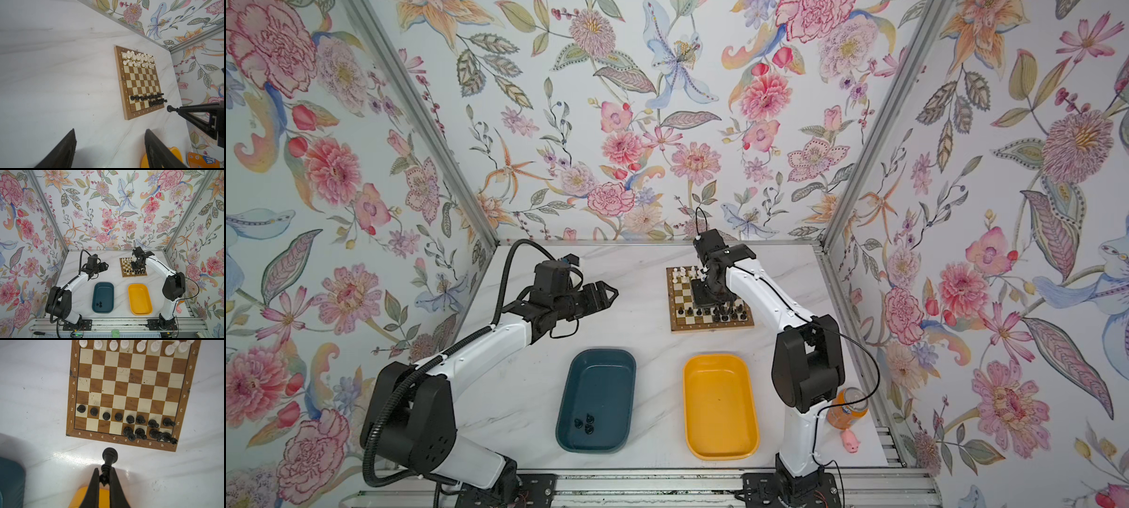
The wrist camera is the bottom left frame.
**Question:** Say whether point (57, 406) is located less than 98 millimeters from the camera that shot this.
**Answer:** No.

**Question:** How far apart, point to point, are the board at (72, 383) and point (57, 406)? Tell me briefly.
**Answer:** Roughly 65 millimeters in a straight line.

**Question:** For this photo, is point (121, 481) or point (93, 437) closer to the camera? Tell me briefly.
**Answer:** I'd say point (93, 437).

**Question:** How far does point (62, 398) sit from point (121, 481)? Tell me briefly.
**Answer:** Just about 233 millimeters.

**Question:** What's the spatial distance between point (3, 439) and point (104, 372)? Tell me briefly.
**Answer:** About 298 millimeters apart.

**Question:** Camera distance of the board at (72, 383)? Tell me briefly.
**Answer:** 184 millimeters from the camera.

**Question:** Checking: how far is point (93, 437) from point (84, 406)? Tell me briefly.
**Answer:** They're about 67 millimeters apart.

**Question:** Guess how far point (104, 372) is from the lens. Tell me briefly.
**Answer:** Estimated at 183 millimeters.

